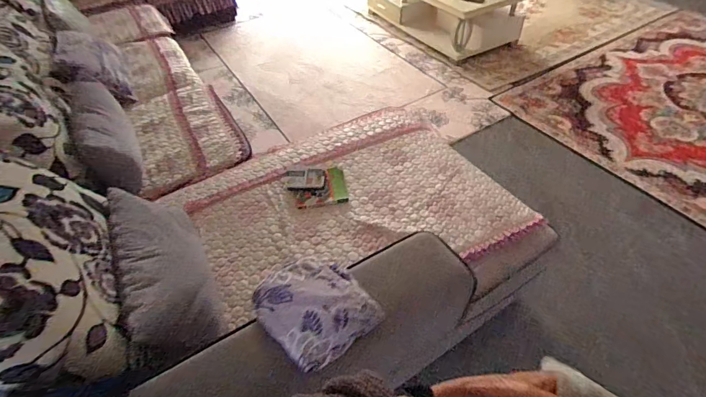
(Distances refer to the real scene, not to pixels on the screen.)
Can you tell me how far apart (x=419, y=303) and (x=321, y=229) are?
54.8cm

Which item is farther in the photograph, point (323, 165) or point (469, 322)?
point (323, 165)

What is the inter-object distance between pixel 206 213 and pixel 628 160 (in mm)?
2282

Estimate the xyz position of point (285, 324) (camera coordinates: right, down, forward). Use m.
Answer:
(-0.167, 0.314, 0.962)

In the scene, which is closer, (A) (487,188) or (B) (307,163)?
(A) (487,188)

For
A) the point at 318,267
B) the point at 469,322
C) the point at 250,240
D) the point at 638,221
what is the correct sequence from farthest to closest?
the point at 638,221 → the point at 250,240 → the point at 469,322 → the point at 318,267

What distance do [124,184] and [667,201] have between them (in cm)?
261.7

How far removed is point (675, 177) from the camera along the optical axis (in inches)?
83.99

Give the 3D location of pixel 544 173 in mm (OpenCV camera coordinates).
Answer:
(1135, -149, 2294)

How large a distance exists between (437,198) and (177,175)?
113.5cm

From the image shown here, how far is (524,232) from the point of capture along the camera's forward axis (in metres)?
1.417

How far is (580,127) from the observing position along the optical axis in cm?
243.8

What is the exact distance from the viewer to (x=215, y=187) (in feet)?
5.508

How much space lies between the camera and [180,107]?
1990 millimetres

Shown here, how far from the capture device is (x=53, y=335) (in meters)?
0.850

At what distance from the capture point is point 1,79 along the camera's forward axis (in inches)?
56.23

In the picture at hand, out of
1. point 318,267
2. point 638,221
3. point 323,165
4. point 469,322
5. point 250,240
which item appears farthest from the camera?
point 638,221

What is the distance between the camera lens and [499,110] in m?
2.603

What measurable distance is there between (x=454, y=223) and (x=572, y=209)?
104.9 cm

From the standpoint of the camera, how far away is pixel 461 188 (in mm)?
1575

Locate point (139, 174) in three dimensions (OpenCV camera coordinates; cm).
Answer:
(-89.5, -10.0, 162.3)

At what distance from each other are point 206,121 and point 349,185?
0.895m

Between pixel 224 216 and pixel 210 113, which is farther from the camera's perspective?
pixel 210 113
